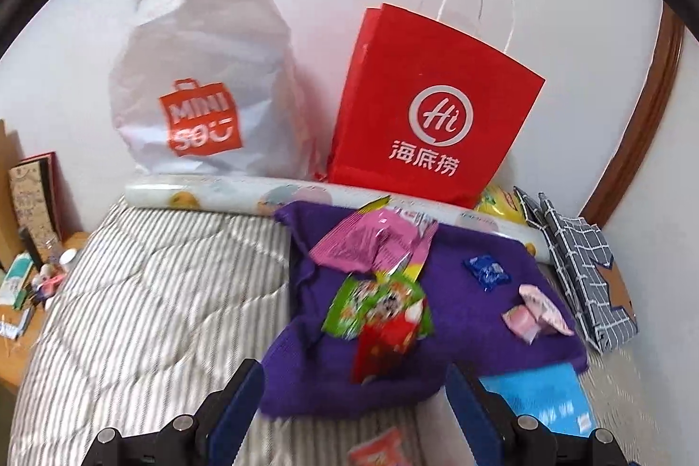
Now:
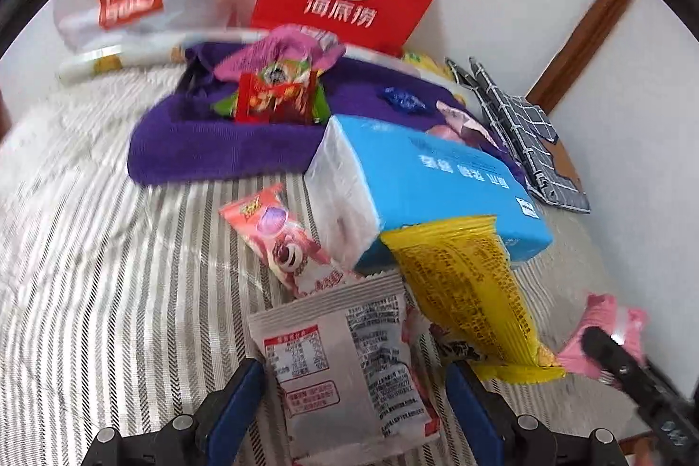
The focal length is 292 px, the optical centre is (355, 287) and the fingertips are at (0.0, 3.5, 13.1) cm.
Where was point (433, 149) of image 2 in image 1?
[523, 404]
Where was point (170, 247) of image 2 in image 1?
out of view
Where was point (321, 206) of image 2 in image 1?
[433, 457]
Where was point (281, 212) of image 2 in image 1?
out of view
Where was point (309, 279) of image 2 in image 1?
out of view
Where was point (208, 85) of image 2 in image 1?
[309, 278]
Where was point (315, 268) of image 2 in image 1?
out of view
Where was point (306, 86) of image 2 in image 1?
[418, 323]
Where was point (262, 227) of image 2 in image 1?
out of view
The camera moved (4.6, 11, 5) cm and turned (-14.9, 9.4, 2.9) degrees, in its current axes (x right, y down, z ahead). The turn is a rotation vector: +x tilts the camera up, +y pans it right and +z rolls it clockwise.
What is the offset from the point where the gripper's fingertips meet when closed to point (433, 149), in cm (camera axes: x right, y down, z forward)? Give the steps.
Same point in image 1: (523, 404)
Lens distortion: too large to triangulate
Depth by eye ≈ 15.2 cm
Right of the camera ≈ 4.5 cm
Down from the camera ≈ -8.0 cm
From the fingertips = (right, down, depth) − fingertips = (4.5, -8.0, 15.2) − (0.0, 3.5, 13.1) = (4.5, -11.5, 2.1) cm
Between the fingers? no
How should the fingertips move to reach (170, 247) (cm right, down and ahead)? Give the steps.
Same point in image 1: out of view, so can't triangulate
Depth by eye ≈ 13.1 cm
Right of the camera ≈ -9.8 cm
Down from the camera ≈ -2.1 cm
From the fingertips = (right, down, depth) − fingertips = (-9.8, -2.1, 13.1) − (0.0, 3.5, 13.1) = (-9.8, -5.6, 0.0) cm
Between the fingers? no
